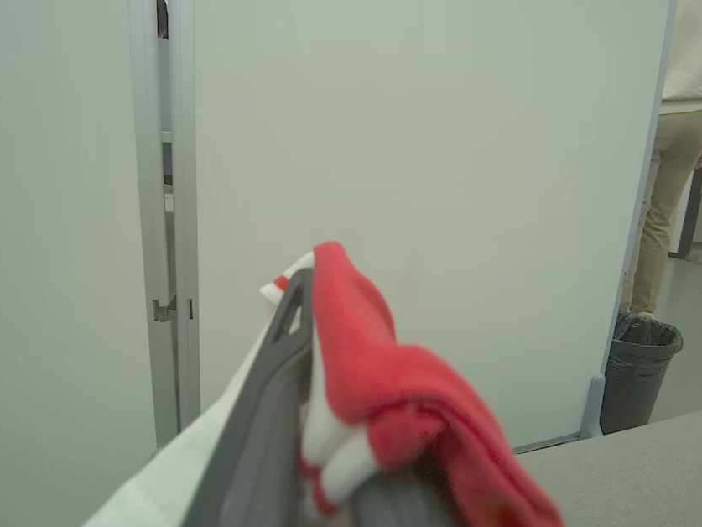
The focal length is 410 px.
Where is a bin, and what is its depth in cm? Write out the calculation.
Position in the image: (642, 373)
Endpoints: (606, 371), (662, 382)
Span in pixels = √((662 - 606)² + (382 - 371)²) = 57 px
True span ≈ 14.1 cm
Distance = focal length · true span / span in pixels = 410 · 14.1 / 57 = 101.4 cm
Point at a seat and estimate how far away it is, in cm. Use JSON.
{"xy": [695, 467], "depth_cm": 48.4}
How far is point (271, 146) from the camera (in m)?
0.66
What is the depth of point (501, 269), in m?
0.85
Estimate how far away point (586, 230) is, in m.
0.90
